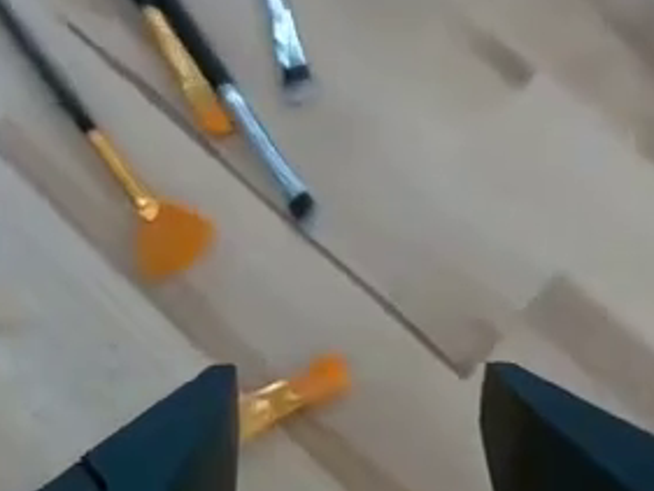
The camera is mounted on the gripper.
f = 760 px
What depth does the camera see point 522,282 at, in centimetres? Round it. around 22 centimetres
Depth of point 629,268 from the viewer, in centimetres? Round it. around 22 centimetres
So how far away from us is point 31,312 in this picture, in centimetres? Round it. around 21 centimetres
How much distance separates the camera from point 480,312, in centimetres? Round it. around 22 centimetres
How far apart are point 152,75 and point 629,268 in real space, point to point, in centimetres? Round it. around 15 centimetres
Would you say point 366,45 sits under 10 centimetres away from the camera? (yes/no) no
